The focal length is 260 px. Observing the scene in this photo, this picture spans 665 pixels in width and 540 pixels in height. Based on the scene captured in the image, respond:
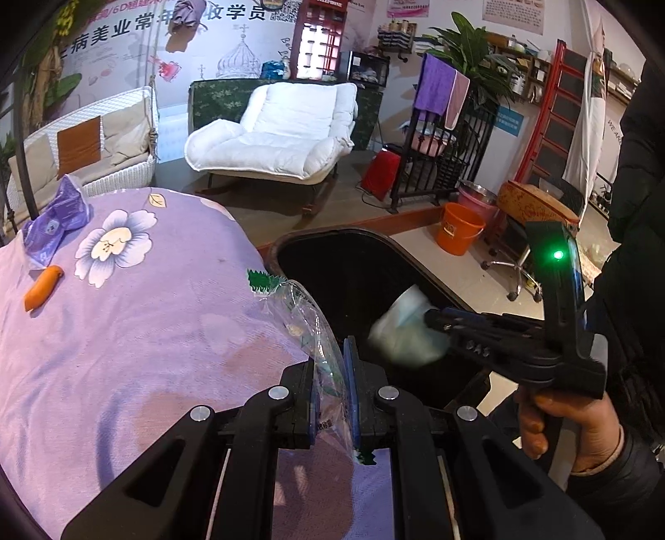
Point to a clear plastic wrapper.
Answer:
(306, 316)

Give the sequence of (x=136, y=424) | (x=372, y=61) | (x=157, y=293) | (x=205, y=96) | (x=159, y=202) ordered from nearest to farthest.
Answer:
(x=136, y=424)
(x=157, y=293)
(x=159, y=202)
(x=205, y=96)
(x=372, y=61)

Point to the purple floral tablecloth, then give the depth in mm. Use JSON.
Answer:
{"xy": [125, 332], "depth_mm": 165}

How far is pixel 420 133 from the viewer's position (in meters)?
1.227

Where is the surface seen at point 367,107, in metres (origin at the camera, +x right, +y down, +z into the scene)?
(0.360, -1.840, 2.277)

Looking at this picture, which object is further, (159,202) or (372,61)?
(372,61)

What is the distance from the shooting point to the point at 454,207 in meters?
1.546

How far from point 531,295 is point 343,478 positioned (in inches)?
72.79

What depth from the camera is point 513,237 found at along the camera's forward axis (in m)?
1.519

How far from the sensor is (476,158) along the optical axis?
1747 millimetres

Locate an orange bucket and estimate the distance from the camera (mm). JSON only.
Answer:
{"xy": [459, 233], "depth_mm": 1433}

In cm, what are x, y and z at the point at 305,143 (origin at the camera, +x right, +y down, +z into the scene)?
(-14.9, -70.2, 118.4)

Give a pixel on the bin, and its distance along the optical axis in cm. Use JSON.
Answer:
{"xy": [333, 266], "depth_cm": 42.3}

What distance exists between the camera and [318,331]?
10.4 centimetres

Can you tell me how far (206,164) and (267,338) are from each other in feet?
3.791

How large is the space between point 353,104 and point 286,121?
472mm

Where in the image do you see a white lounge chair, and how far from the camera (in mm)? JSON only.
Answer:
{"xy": [274, 129], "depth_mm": 1449}

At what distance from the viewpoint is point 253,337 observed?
18.2 cm

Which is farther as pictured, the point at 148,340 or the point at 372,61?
the point at 372,61

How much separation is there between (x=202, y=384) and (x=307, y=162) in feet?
3.384

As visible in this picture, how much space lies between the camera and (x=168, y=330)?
0.175 m

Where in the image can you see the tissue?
[403, 332]

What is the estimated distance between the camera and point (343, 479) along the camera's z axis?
12.0cm
